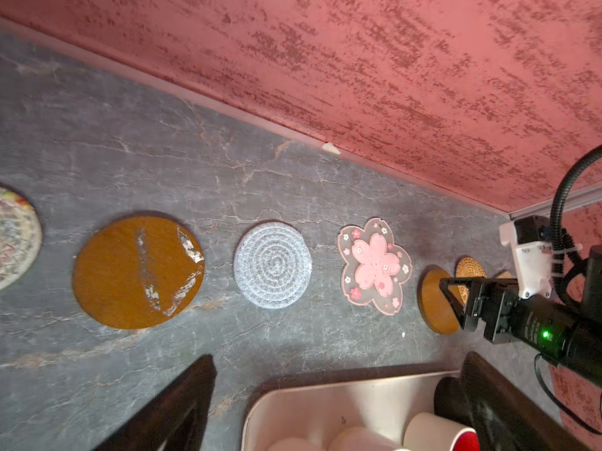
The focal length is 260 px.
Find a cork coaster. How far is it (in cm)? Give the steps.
Position in the image: (140, 263)
Edges: (119, 220), (156, 324)
Apparent size = sqrt((156 - 119)**2 + (324 - 220)**2) = 110 px
Actual size ~ 10.8 cm
Depth = focal length * actual size / apparent size = 260 * 10.8 / 110 = 25.5 cm
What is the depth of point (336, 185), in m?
0.44
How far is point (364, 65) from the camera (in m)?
0.34
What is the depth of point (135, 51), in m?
0.33
